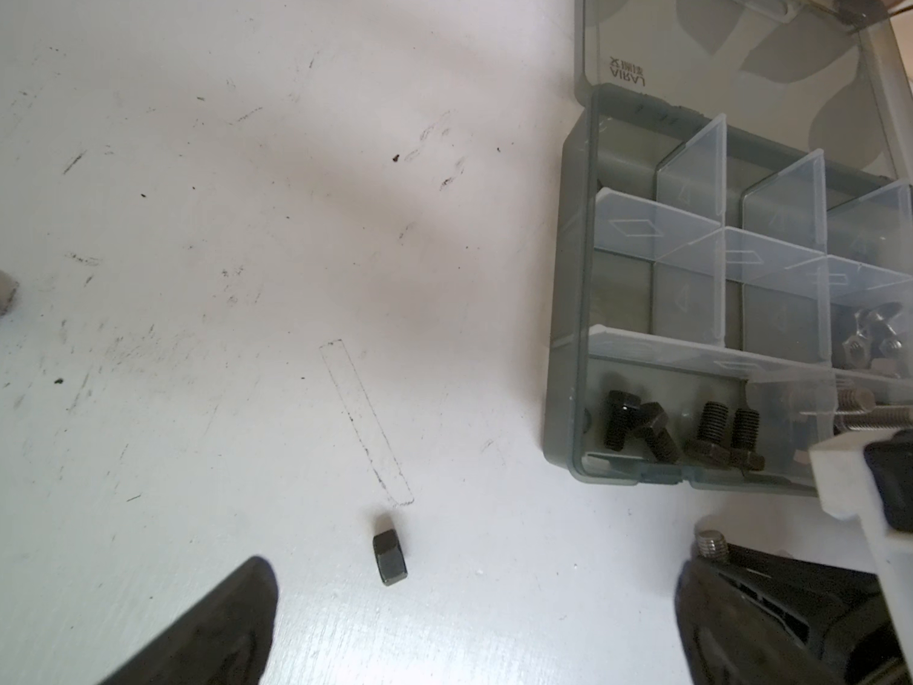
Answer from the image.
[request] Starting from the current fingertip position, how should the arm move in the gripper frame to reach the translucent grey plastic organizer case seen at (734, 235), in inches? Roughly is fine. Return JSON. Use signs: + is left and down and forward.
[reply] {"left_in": -6, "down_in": -2, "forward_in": 6}
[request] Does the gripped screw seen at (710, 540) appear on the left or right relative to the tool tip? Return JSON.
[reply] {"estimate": "right"}
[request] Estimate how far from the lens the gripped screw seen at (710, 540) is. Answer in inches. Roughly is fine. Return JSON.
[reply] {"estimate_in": 10}
